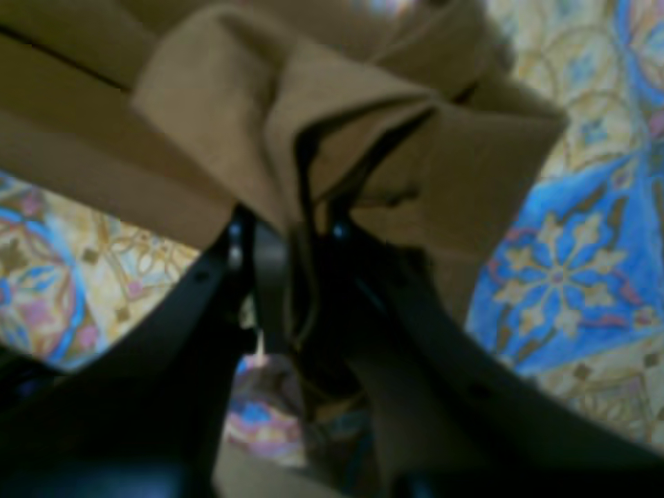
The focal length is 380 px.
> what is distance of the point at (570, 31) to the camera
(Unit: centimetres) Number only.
17.9
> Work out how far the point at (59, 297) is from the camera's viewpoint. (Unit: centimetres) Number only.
18.3
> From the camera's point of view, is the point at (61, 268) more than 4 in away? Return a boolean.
true
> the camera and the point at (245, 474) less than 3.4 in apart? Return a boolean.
false
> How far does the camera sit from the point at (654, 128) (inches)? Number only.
7.4
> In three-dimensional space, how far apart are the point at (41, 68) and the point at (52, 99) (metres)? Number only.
0.013
